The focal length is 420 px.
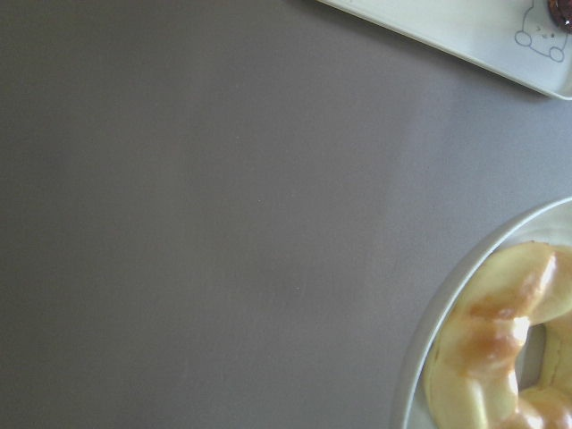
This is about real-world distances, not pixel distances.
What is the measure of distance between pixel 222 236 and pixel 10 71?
170 millimetres

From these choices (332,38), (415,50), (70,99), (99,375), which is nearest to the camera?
(70,99)

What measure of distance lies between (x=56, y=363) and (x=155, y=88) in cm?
19.9

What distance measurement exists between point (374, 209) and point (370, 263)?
0.045 metres

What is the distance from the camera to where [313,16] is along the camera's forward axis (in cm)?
31.0

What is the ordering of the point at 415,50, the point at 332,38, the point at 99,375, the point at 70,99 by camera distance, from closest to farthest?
the point at 70,99
the point at 99,375
the point at 332,38
the point at 415,50

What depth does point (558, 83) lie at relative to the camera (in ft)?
1.256

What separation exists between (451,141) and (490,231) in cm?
9.3

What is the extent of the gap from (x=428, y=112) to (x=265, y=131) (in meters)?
0.142

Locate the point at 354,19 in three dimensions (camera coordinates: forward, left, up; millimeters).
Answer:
(320, -52, 152)

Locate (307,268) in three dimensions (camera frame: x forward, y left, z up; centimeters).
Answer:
(33.1, -1.7, -4.1)

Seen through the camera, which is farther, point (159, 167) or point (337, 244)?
point (337, 244)

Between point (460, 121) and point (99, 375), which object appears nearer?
point (99, 375)

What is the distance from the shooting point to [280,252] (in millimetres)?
323

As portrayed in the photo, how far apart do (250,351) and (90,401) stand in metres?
0.117

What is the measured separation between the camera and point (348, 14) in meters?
0.318

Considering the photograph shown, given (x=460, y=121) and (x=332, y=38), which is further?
(x=460, y=121)

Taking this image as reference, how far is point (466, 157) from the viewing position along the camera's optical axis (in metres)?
0.366

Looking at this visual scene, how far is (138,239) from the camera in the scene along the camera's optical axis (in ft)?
0.953

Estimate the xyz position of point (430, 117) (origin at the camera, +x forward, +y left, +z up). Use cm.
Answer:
(35.0, -12.1, 8.4)

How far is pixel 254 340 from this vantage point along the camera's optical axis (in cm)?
32.4

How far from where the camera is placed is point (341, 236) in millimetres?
338

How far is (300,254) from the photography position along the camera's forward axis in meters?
0.328
